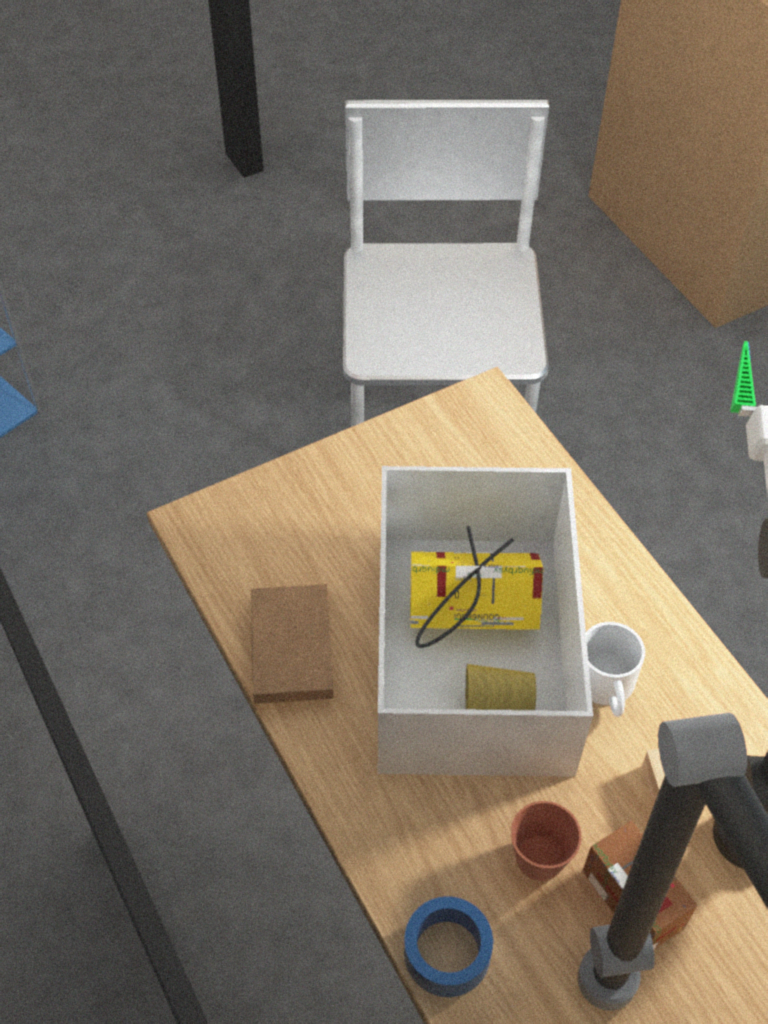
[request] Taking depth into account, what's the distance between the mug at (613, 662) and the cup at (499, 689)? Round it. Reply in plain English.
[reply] Straight line: 0.2m.
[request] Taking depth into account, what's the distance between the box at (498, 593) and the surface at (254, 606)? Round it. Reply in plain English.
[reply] Straight line: 0.3m.
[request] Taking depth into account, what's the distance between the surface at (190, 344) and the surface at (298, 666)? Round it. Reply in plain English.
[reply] Straight line: 1.8m.
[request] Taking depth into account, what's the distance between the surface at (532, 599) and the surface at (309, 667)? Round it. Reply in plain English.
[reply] Straight line: 0.3m.
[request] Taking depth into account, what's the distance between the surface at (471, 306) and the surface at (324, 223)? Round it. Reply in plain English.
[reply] Straight line: 1.0m.
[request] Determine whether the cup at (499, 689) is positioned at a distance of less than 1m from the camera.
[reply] no
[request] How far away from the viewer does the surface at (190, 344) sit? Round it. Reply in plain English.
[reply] 3.5m, roughly.
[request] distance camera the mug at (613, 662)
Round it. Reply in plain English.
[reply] Maybe 1.8m.
